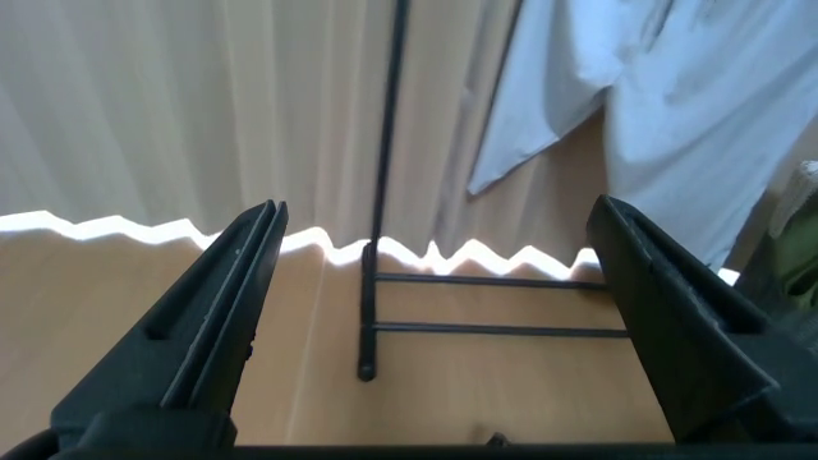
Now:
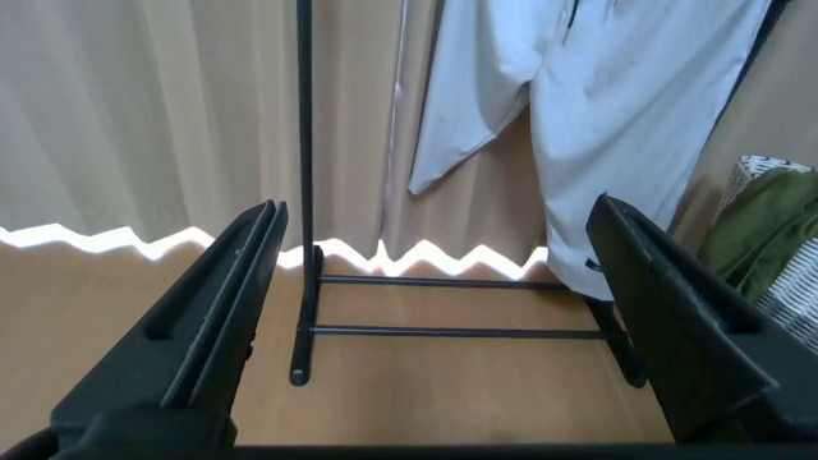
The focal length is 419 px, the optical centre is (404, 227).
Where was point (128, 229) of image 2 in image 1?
[187, 221]
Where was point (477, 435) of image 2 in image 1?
[541, 431]
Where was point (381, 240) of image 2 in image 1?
[433, 239]
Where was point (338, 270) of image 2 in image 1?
[390, 268]
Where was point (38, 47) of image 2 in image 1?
[121, 46]
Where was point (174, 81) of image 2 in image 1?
[247, 79]
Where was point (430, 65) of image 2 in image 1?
[500, 69]
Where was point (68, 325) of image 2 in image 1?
[135, 317]
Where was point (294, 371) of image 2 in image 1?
[363, 367]
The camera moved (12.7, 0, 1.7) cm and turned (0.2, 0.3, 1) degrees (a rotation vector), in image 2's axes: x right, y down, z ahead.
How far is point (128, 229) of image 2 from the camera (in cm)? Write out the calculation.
In image 1: (187, 221)
Lens distortion: small
Without the rotation = (187, 221) rotated by (-0.2, -0.3, -1) degrees = (184, 226)
Shift in x = 184 - 128 = 56 px
Pixels from centre = 184 - 404 = -220 px
Depth = (focal length * move right - pixels from centre * move ahead) / shift = (419 * 12.7 - (-220) * 1.7) / 56 = (5321.3 - (-374)) / 56 = 5695.3 / 56 = 101.7 cm
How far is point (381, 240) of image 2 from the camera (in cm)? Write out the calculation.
In image 1: (433, 239)
Lens distortion: small
Without the rotation = (433, 239) rotated by (-0.2, -0.3, -1) degrees = (431, 240)
Shift in x = 431 - 381 = 50 px
Pixels from centre = 431 - 404 = 27 px
Depth = (focal length * move right - pixels from centre * move ahead) / shift = (419 * 12.7 - 27 * 1.7) / 50 = (5321.3 - 45.9) / 50 = 5275.4 / 50 = 105.5 cm
